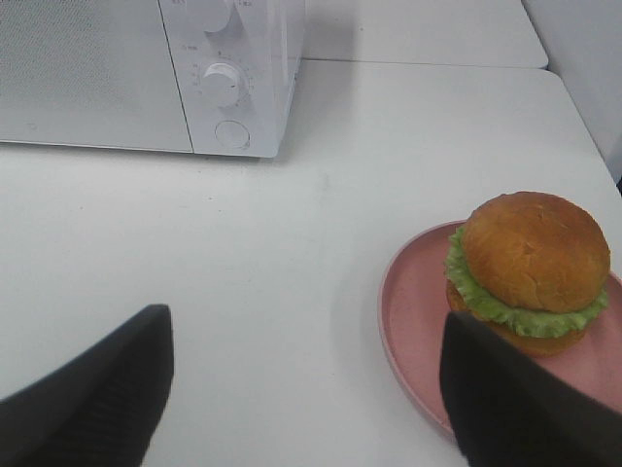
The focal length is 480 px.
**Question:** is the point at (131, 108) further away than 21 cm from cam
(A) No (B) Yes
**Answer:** B

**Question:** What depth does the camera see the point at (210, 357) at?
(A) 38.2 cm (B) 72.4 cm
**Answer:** A

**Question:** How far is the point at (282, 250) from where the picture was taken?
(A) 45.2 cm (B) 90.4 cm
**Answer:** A

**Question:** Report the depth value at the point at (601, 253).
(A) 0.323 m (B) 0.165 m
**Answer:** A

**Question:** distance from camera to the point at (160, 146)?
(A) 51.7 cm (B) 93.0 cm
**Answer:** A

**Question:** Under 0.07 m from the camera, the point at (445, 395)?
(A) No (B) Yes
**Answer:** A

